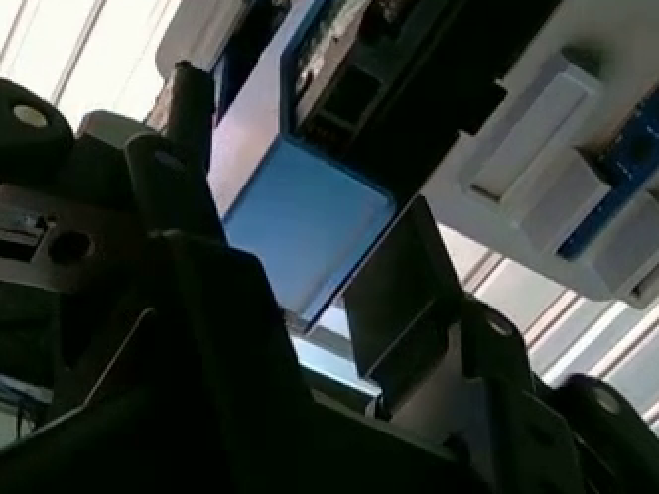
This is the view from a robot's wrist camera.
camera to the spot at pixel (197,18) distance pls
Answer: approximately 24.7 centimeters
Calculate the distance from the spot at pixel (322,284) to the spot at pixel (197,18).
Answer: approximately 14.7 centimeters
What's the depth of the spot at pixel (421,423) in this frame?
Answer: approximately 11.3 centimeters
Give the depth of the spot at pixel (433,433) relative to the camera.
Answer: approximately 10.8 centimeters
Range to the spot at pixel (324,215)?
Answer: approximately 12.3 centimeters
Along the viewing direction, how far away is the spot at pixel (8,360)?
Answer: approximately 112.6 centimeters
Would you say the spot at pixel (36,241) sits under 5 centimeters away from the camera? Return a boolean.
Answer: false
